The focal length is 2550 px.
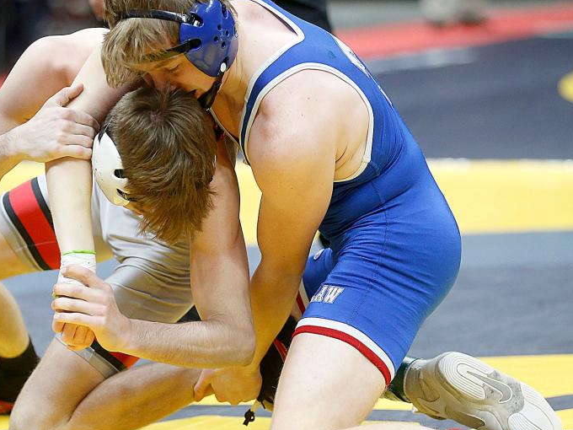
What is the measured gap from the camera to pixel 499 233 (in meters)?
10.3

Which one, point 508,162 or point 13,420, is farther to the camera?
point 508,162

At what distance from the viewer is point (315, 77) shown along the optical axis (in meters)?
5.45

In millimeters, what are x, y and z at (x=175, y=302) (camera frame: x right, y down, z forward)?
(-279, 220, 6433)

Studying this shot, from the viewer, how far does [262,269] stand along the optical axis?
5.70 metres

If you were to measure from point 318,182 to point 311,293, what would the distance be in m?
0.97

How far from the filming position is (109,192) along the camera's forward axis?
5433mm

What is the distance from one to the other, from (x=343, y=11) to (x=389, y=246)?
83.1 feet

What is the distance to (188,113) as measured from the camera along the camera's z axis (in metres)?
5.30

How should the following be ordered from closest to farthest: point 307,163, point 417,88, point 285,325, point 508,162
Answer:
point 307,163
point 285,325
point 508,162
point 417,88

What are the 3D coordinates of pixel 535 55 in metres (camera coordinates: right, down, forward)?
(2.09, -1.34, 21.44)

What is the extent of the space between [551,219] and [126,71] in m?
5.48

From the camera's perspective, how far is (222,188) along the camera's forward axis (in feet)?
18.5

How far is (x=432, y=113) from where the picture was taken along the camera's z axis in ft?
53.0

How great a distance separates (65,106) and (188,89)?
51 centimetres

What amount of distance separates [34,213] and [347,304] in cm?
122

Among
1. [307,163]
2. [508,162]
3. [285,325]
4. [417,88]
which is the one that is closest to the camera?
[307,163]

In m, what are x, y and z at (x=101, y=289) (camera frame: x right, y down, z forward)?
(-0.39, 0.16, 5.32)

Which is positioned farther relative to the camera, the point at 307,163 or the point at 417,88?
the point at 417,88

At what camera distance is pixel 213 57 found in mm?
5281

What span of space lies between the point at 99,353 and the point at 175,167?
3.60 ft

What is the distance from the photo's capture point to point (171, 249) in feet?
20.8

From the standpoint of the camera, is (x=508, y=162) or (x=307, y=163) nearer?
(x=307, y=163)
